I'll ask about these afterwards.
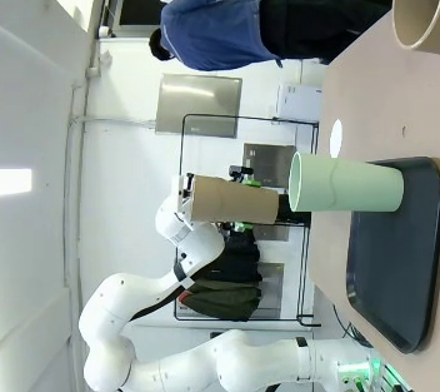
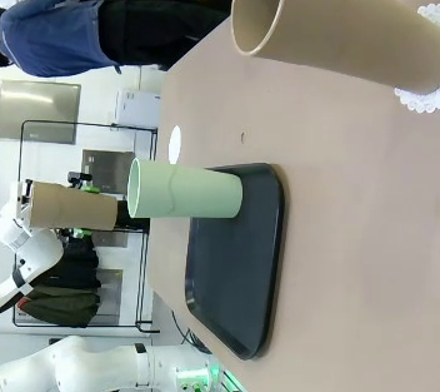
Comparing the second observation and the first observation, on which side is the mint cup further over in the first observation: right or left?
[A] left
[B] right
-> B
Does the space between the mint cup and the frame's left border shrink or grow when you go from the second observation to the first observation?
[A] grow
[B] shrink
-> A
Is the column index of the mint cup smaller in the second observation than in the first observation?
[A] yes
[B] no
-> A
